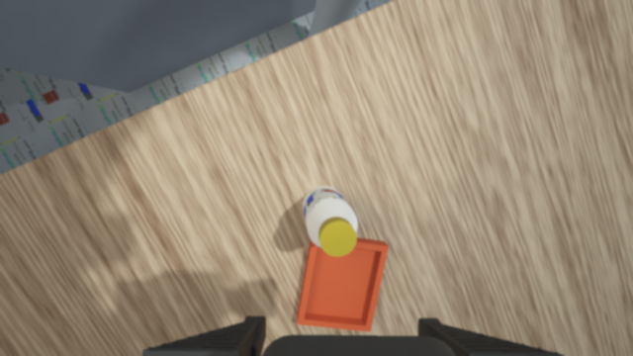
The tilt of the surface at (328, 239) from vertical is 90 degrees.
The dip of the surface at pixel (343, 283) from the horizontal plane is 0 degrees.
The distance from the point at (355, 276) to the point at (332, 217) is 14.5 centimetres.
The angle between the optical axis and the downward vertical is 11 degrees.
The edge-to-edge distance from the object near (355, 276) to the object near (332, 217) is 0.9 centimetres.
